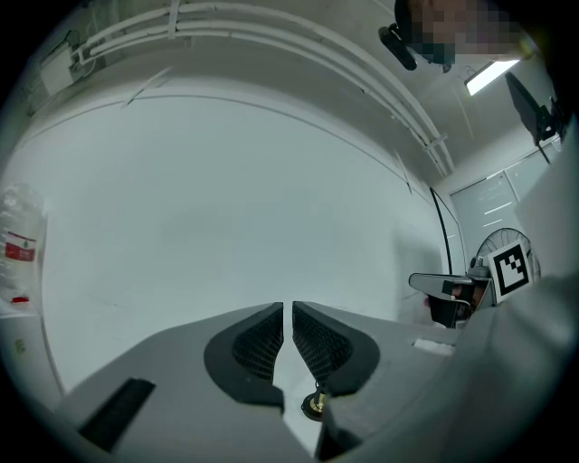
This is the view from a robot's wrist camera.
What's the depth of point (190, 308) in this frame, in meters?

Roughly 0.315 meters from the viewpoint.

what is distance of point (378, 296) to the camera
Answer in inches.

Looks like 23.2 inches.

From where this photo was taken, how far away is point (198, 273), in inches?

The camera is 13.9 inches from point (198, 273).

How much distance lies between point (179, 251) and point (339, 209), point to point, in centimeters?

roughly 67.0 centimeters

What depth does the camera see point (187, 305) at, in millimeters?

About 315 millimeters from the camera.

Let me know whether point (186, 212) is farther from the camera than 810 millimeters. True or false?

False

